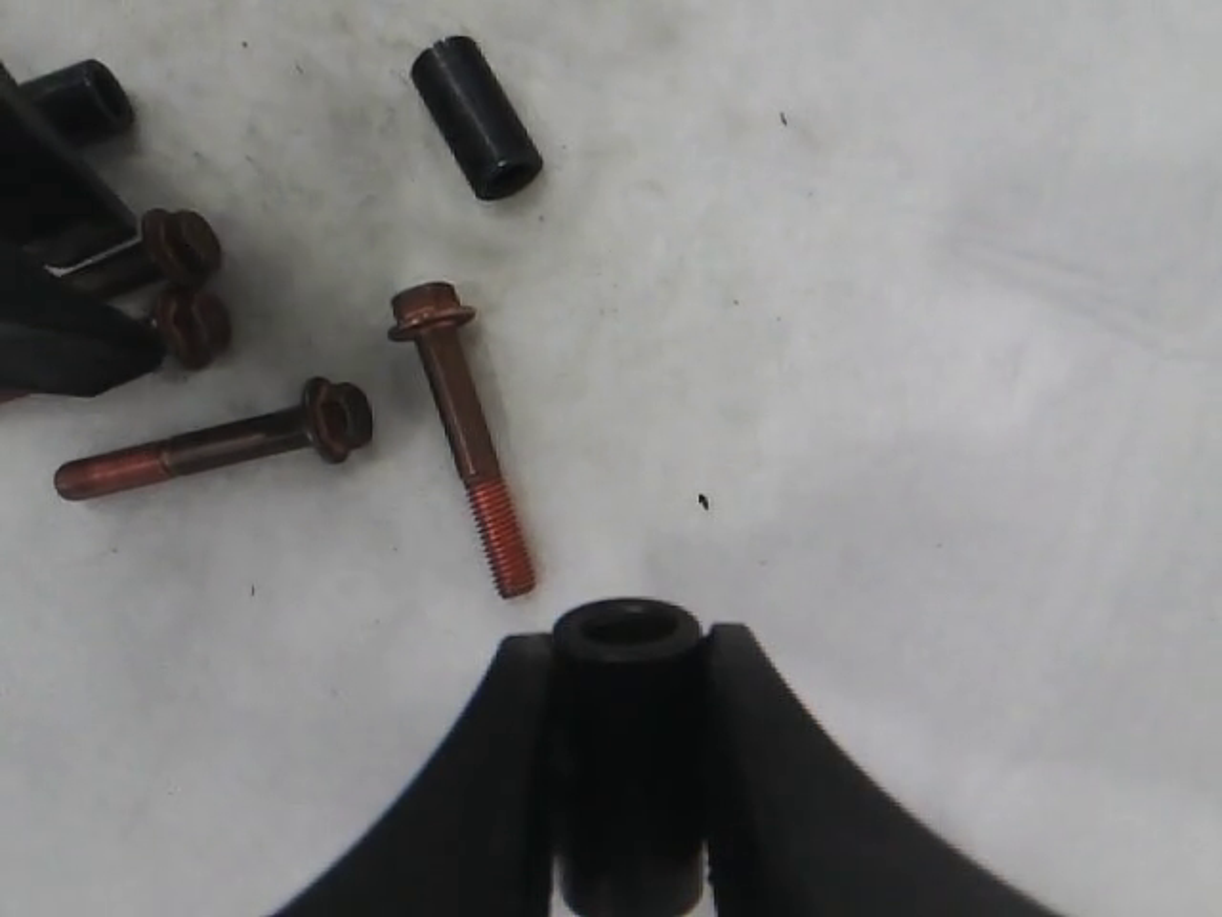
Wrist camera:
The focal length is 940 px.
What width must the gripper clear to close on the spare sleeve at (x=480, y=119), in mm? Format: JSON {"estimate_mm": 16}
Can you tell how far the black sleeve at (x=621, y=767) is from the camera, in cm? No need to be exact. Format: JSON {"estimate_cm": 10}
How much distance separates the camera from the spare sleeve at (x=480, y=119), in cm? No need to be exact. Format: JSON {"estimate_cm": 21}
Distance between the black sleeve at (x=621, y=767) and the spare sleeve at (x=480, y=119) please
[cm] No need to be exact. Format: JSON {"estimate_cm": 15}
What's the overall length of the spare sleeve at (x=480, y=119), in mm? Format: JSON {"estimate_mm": 36}
